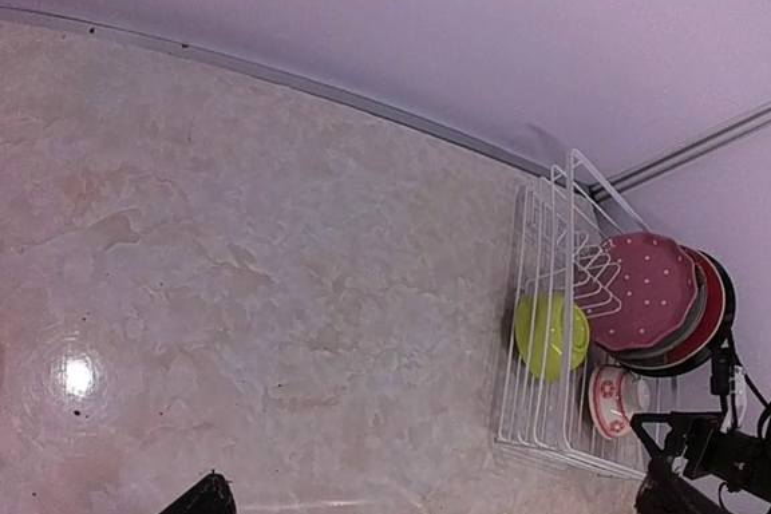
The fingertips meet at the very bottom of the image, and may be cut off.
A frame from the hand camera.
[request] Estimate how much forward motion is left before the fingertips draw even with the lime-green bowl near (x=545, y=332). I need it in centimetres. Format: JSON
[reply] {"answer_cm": 37.3}
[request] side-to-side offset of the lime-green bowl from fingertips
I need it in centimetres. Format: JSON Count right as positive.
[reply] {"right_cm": 13.2}
